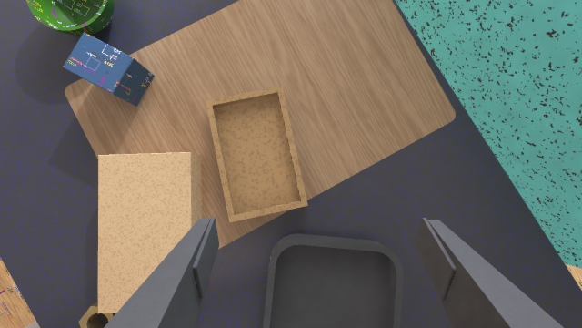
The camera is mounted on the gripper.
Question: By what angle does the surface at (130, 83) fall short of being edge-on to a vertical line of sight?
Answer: Approx. 0°

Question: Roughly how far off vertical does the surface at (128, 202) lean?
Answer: Approx. 90°

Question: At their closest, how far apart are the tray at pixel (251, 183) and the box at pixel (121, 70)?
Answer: Approx. 8.0 centimeters

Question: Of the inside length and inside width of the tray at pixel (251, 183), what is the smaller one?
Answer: Approx. 8.2 centimeters

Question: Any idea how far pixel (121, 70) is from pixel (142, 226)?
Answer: Approx. 17.3 centimeters

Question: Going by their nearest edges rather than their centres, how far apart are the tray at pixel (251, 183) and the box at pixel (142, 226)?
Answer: Approx. 2.3 centimeters

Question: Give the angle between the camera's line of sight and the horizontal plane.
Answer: Approx. 86°

